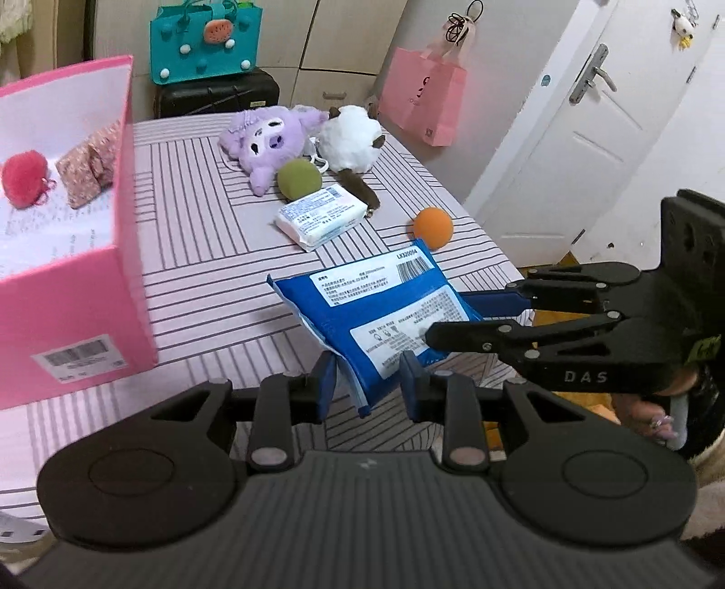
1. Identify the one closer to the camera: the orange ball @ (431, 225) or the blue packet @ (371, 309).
It looks like the blue packet is nearer.
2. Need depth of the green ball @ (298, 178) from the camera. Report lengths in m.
Roughly 0.299m.
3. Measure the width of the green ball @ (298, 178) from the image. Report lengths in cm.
The green ball @ (298, 178): about 4.0cm.
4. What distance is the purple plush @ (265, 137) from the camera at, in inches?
Its depth is about 12.1in.
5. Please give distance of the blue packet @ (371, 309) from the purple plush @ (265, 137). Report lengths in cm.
Straight line: 22.8cm.
